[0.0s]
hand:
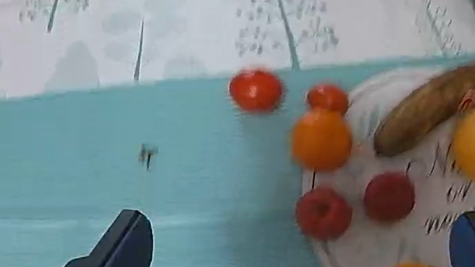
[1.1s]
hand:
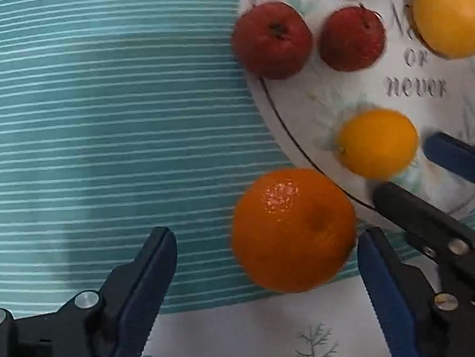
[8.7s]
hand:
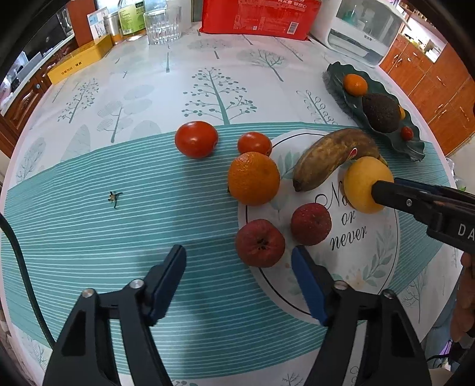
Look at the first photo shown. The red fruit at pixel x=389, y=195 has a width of 32 mm.
